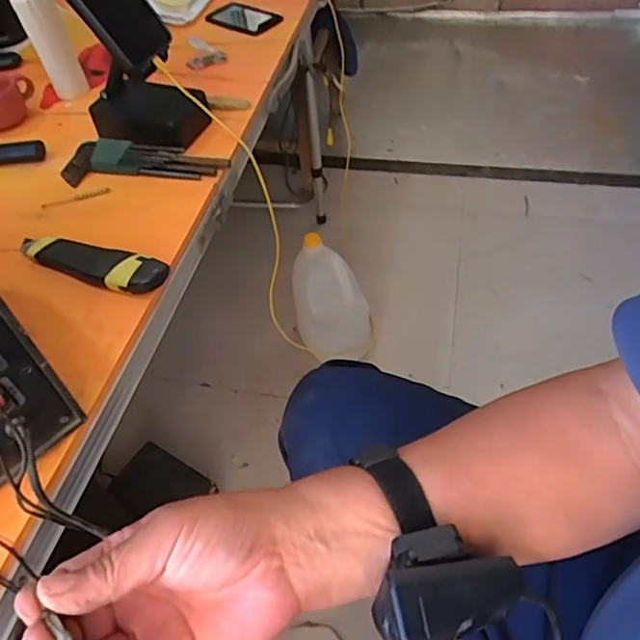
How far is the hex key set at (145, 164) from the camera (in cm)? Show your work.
Edges: (60, 172), (230, 161)
Physical size across the line of sight ≈ 18.6 cm
Size in pixels = sqrt((230 - 60)^2 + (172 - 161)^2) = 170 px
Focal length ≈ 550 px
Depth = focal length * physical size / size in pixels = 550 * 18.6 / 170 = 60.2 cm
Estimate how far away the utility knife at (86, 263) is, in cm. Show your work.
Edges: (21, 249), (167, 278)
Physical size across the line of sight ≈ 13.6 cm
Size in pixels = sqrt((167 - 21)^2 + (278 - 249)^2) = 149 px
Depth = focal length * physical size / size in pixels = 550 * 13.6 / 149 = 50.2 cm
